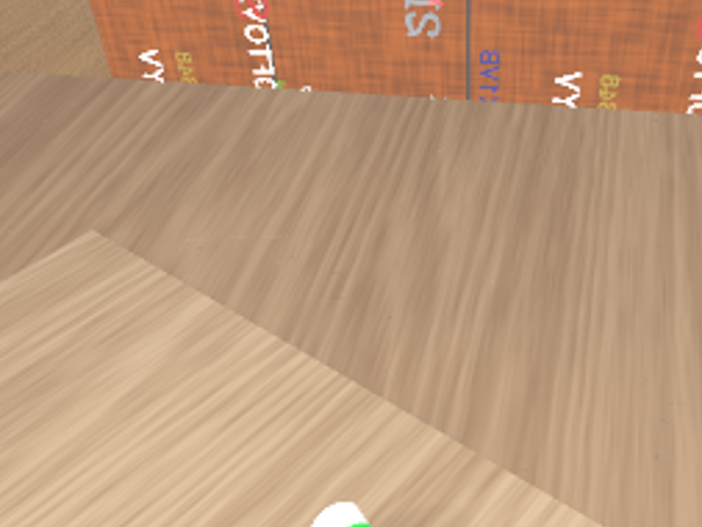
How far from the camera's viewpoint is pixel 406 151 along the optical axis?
419 millimetres

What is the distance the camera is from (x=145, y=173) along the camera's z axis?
1.388ft

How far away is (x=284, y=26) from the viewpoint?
60.6 cm

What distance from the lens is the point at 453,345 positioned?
30.8 centimetres

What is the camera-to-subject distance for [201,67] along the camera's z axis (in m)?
0.646

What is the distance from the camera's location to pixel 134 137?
0.453 metres

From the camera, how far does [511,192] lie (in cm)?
38.3

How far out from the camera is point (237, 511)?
0.845 feet

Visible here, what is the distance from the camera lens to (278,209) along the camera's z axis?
0.388 metres
